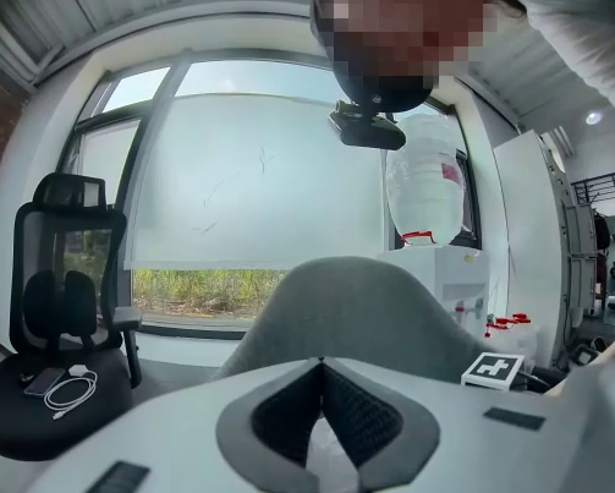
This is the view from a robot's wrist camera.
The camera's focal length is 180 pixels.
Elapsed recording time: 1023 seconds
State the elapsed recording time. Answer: 1023 seconds
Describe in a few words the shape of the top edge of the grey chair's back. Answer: A smooth, rounded arch
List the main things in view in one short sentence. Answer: There are a black mesh office chair with a phone and a white cable on it, a grey chair, a water dispenser with a large bottle, a window with a white blind, and a person whose face is blurred.
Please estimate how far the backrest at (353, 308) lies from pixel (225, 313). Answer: 0.932 metres
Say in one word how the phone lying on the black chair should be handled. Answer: Gently
